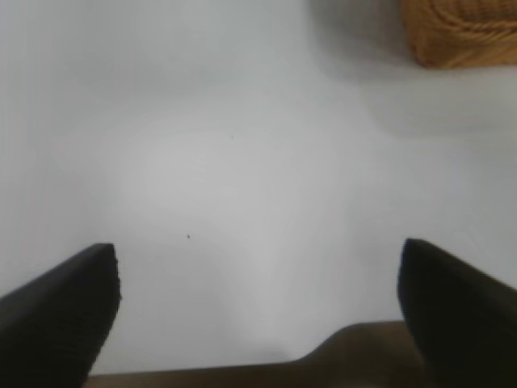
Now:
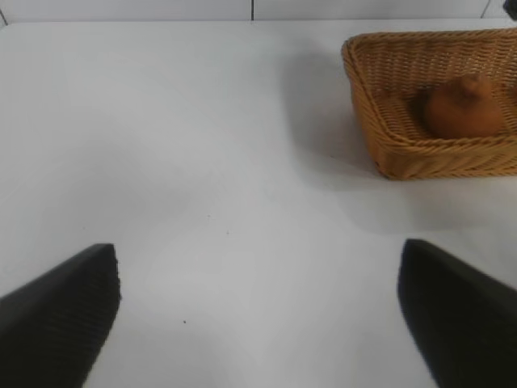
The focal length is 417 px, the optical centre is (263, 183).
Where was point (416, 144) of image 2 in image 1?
[472, 28]
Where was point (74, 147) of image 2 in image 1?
[46, 24]
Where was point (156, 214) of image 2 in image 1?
[149, 111]
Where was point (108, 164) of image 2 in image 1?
[89, 47]
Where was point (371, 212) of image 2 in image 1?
[400, 109]
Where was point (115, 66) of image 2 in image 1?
out of view
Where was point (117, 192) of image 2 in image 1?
[102, 84]
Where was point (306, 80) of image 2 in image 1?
out of view
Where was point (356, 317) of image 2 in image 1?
[375, 232]
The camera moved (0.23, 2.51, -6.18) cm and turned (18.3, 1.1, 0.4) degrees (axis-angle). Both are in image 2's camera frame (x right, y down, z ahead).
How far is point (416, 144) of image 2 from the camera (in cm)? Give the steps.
Same point in image 1: (472, 28)
Lens distortion: small
With the camera's turn undone = (472, 28) rotated by (-18.3, -1.1, -0.4) degrees = (449, 167)
Parallax in x = 449 - 416 = 33 px
Pixels from centre = 449 - 263 = 186 px
Depth = (focal length · move right - pixels from centre · move ahead) / parallax = (417 · 0.23 - 186 · (-6.18)) / 33 = (95.91 - (-1149.48)) / 33 = 1245.39 / 33 = 37.7 cm
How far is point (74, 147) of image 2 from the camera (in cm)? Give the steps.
Same point in image 1: (46, 24)
Lens distortion: small
With the camera's turn undone = (46, 24) rotated by (-18.3, -1.1, -0.4) degrees = (50, 165)
Parallax in x = 50 - 74 = -24 px
Pixels from centre = 50 - 263 = -213 px
Depth = (focal length · move right - pixels from centre · move ahead) / parallax = (417 · 0.23 - (-213) · (-6.18)) / (-24) = (95.91 - 1316.34) / (-24) = -1220.43 / (-24) = 50.9 cm
